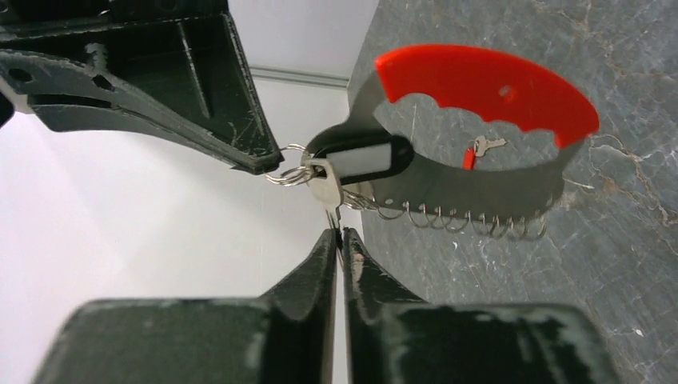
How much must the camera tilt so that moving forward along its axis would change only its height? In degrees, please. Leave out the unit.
75
